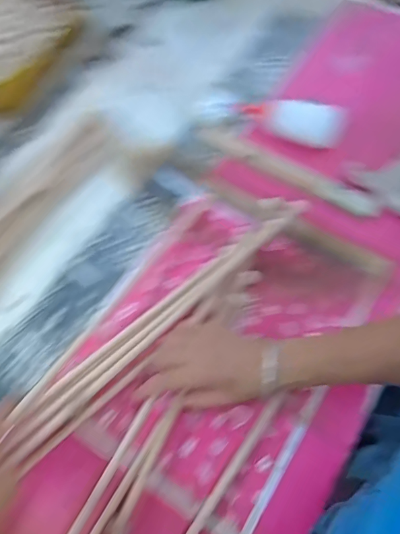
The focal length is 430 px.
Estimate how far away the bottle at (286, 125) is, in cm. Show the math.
Opposite edges: (234, 108), (344, 128)
Real size ≈ 17.9 cm
Size in the image = √((344 - 234)² + (128 - 108)²) = 112 px
Distance = focal length × real size / size in the image = 430 × 17.9 / 112 = 68.7 cm
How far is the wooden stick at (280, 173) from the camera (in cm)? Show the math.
Opposite edges: (200, 131), (379, 213)
Real size ≈ 30.8 cm
Size in the image = √((379 - 200)² + (213 - 131)²) = 197 px
Distance = focal length × real size / size in the image = 430 × 30.8 / 197 = 67.2 cm
